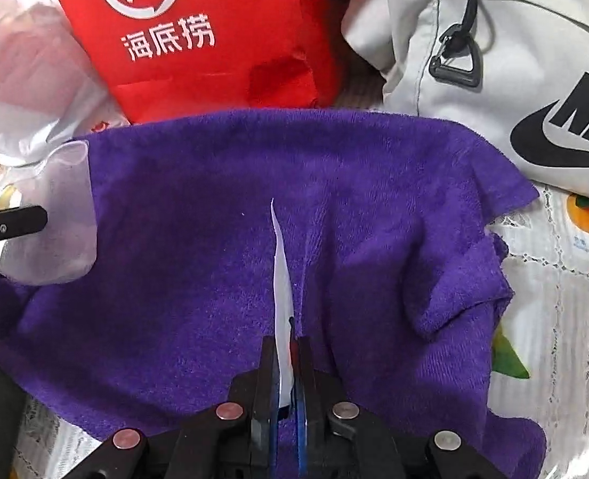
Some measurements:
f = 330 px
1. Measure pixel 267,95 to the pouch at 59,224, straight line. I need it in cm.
Approx. 18.0 cm
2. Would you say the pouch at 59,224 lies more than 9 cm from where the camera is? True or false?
True
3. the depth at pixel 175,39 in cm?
Approx. 20.9 cm
